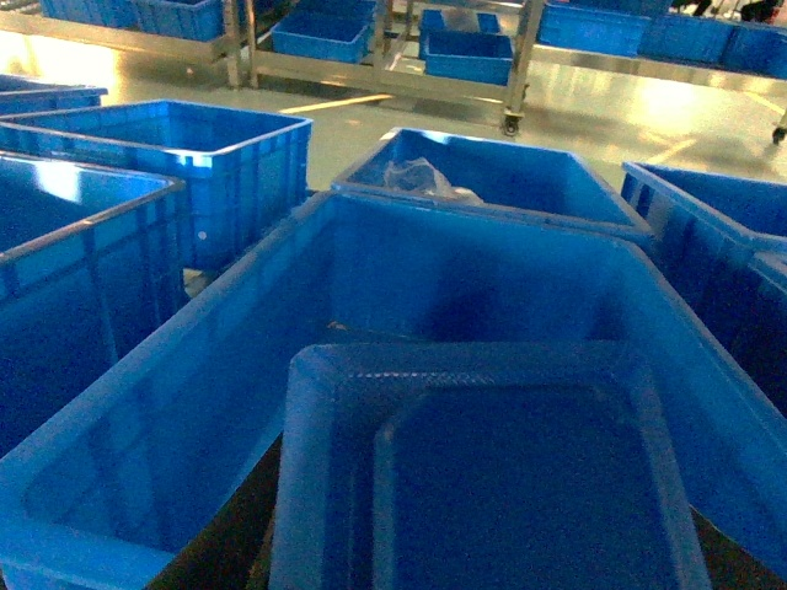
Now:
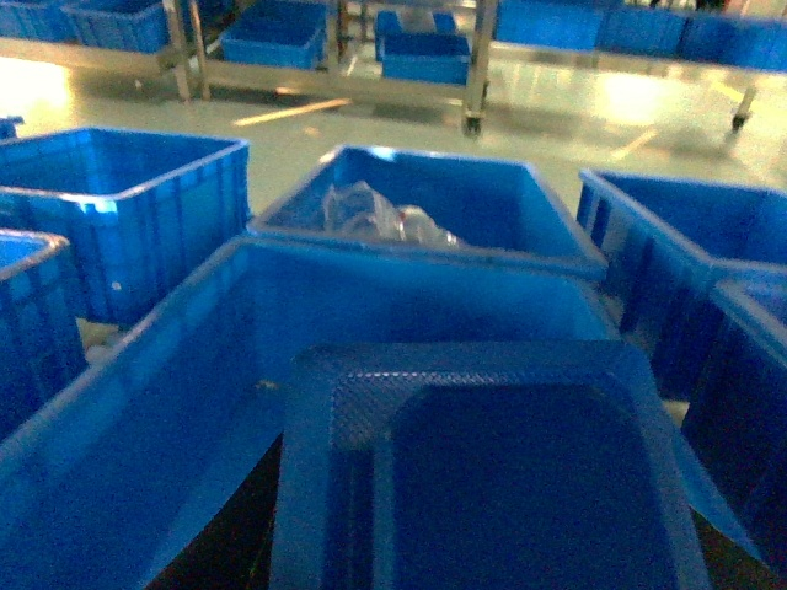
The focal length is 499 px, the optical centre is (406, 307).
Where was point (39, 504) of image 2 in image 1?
[209, 355]
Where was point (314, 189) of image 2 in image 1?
[375, 165]
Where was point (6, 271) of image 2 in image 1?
[139, 200]
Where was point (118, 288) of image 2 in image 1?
[204, 237]
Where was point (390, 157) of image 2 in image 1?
[443, 141]
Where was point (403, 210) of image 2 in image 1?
[455, 189]
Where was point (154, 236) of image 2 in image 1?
[236, 193]
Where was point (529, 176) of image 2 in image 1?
[575, 162]
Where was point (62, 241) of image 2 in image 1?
[179, 182]
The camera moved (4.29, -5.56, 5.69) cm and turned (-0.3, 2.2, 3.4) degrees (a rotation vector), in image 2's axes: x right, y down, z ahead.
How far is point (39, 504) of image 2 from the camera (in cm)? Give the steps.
Same point in image 1: (209, 355)
Lens distortion: small
Corrected for the turn = (209, 355) rotated by (0.3, -2.2, -3.4) degrees = (190, 365)
Shift in x = 190 - 39 = 151 px
Pixels from centre = 190 - 406 = -216 px
Depth = (focal length * move right - pixels from centre * move ahead) / shift = (499 * 4.29 - (-216) * 5.69) / 151 = (2140.71 - (-1229.04)) / 151 = 3369.75 / 151 = 22.3 cm
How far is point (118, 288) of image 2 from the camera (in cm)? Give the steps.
Same point in image 1: (204, 237)
Lens distortion: small
Corrected for the turn = (204, 237) rotated by (0.3, -2.2, -3.4) degrees = (177, 246)
Shift in x = 177 - 118 = 59 px
Pixels from centre = 177 - 406 = -229 px
Depth = (focal length * move right - pixels from centre * move ahead) / shift = (499 * 4.29 - (-229) * 5.69) / 59 = (2140.71 - (-1303.01)) / 59 = 3443.72 / 59 = 58.4 cm
